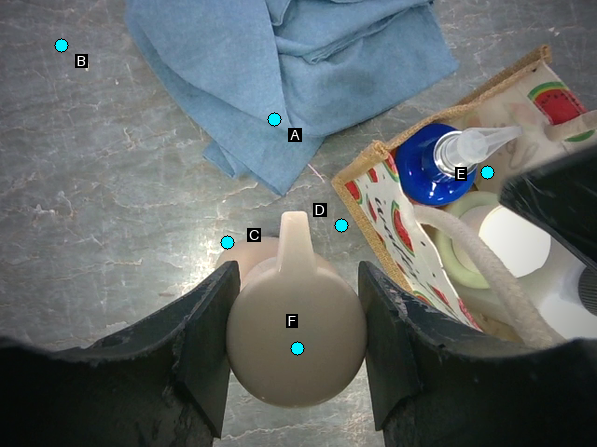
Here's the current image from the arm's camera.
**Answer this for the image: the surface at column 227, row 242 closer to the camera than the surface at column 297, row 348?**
No

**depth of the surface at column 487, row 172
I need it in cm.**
34.5 cm

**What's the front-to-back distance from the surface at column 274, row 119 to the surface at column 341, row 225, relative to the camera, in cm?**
5.9 cm

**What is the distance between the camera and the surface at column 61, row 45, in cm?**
35.7 cm

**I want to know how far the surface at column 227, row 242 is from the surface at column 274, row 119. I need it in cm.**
13.0 cm

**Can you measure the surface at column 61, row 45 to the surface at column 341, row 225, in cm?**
33.2 cm

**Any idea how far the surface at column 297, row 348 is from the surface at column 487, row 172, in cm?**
30.1 cm

